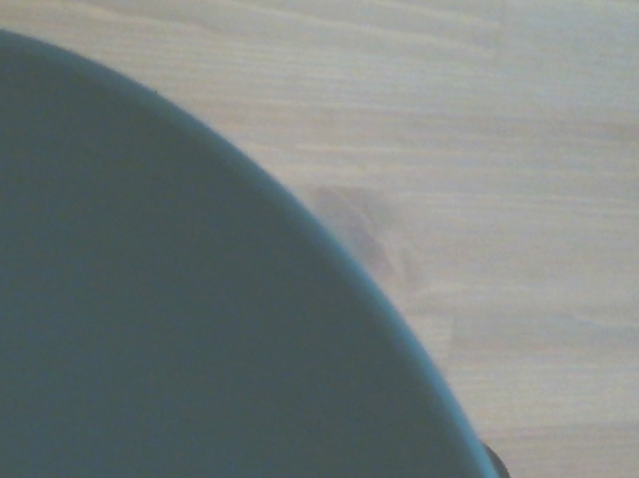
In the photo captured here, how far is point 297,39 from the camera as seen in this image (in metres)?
0.39

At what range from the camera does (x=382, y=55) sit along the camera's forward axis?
0.40 metres

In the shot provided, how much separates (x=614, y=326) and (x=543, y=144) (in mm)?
87

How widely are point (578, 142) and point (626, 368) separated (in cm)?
10.0

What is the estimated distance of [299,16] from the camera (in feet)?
1.26

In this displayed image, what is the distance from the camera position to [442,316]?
433 millimetres

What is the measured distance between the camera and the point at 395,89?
1.334 ft

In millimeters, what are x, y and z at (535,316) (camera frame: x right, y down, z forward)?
(84, 30, 455)

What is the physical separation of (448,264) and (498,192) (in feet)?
0.11

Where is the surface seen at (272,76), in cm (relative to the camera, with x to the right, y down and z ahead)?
(-1.6, -5.3, 38.3)

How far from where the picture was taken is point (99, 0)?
1.152 feet

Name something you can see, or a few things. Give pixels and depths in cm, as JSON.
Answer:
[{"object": "table", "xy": [618, 93], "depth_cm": 45.4}]

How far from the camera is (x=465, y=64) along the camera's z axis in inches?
16.47

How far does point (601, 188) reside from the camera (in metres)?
0.46
